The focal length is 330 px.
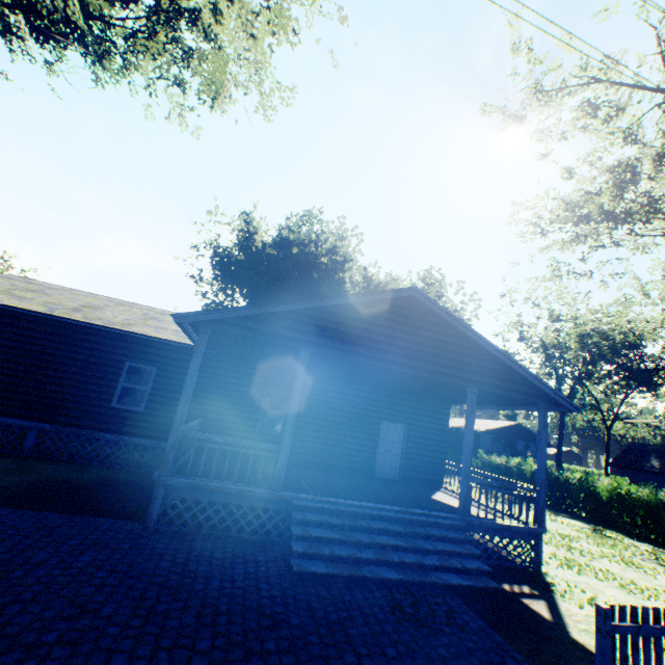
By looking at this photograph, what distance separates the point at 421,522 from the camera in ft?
28.0

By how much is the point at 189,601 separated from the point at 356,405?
9.44 metres

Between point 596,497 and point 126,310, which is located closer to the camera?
point 126,310

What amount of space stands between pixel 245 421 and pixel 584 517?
20.6 metres

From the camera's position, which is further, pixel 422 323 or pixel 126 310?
pixel 126 310

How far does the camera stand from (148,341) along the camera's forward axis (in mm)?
12211

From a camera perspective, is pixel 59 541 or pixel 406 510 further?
pixel 406 510

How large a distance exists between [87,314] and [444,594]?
1329cm

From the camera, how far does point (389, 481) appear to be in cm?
1280

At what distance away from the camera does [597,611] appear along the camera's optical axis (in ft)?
13.7

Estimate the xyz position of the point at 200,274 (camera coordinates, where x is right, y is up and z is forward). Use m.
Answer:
(-15.39, 6.70, 38.62)

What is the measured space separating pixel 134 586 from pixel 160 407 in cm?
771

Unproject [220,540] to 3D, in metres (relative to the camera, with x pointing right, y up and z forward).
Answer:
(-2.39, -4.45, 7.11)

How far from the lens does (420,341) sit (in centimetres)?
943

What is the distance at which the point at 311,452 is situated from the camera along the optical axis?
1291 cm

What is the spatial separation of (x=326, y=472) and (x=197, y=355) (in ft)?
23.1

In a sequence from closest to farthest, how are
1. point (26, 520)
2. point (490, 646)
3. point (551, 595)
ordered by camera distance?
point (490, 646), point (26, 520), point (551, 595)

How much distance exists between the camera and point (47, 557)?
5.29 m

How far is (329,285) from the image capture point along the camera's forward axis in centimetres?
4847

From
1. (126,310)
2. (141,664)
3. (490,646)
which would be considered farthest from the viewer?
(126,310)

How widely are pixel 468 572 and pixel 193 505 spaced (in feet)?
21.7

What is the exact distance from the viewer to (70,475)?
9.62 metres

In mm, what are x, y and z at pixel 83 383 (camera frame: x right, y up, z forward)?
(-8560, -1769, 11438)
